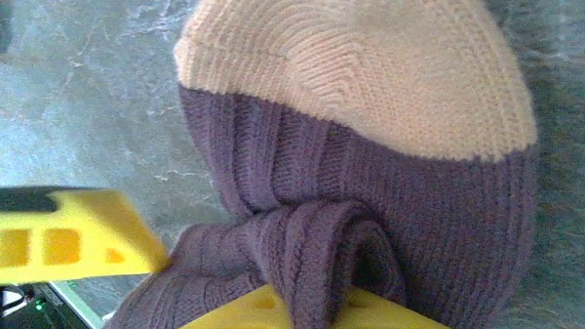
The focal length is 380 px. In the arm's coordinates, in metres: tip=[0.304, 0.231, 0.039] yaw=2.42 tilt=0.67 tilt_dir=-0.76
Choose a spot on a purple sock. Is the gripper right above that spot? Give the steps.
Purple sock: pixel (335, 250)
Spot straight below the gripper: (367, 255)
Error right in the image ≈ 0.009 m, ignoring height (the point only appears left of the landing spot because of the viewpoint)
Error up in the image ≈ 0.024 m
Image right, in the arm's axes = (cos(yaw), sin(yaw)) = (cos(2.42), sin(2.42)) = (-0.751, 0.661)
Image up, in the arm's axes = (-sin(yaw), cos(yaw)) = (-0.661, -0.751)
Move = error right × image right + error up × image up = 0.009 × (-0.751, 0.661) + 0.024 × (-0.661, -0.751) = (-0.023, -0.012) m
New position = tip + move = (0.304, 0.231) + (-0.023, -0.012) = (0.281, 0.219) m
Length of the move = √((-0.023)² + (-0.012)²) = 0.026 m
Lined up (within 0.02 m)? 0.026 ≥ 0.02, so no
